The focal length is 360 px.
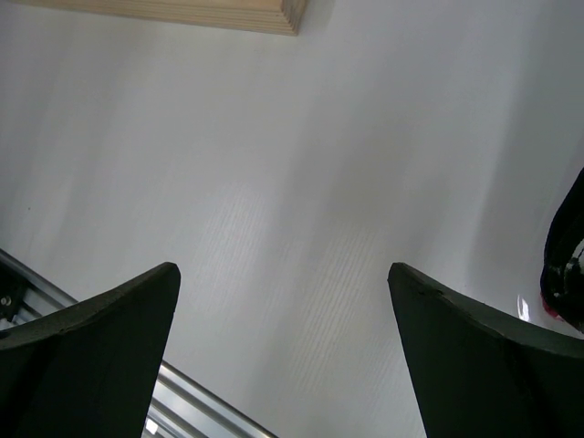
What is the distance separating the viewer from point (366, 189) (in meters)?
0.357

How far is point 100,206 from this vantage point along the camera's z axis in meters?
0.482

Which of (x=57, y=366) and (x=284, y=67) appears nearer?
(x=57, y=366)

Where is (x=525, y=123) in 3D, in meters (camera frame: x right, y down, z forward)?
(0.207, -0.087, 0.314)

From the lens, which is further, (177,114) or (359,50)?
(177,114)

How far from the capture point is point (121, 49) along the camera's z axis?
50.3 cm

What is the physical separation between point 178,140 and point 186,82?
0.249ft

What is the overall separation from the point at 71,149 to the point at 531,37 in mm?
576

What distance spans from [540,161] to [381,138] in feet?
0.456

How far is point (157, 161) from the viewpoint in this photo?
456mm

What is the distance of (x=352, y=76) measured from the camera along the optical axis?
1.233 ft

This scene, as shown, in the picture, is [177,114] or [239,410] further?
[177,114]

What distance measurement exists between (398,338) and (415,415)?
0.069 metres

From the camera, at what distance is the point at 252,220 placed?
1.307 ft

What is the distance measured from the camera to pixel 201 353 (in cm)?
40.3

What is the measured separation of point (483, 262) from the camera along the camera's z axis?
313 mm

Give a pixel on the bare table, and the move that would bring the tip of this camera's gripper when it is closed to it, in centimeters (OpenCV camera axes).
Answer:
(283, 283), offset (-0.5, 4.4, 22.8)

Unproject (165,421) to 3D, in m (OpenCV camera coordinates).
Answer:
(-0.146, 0.230, 0.409)
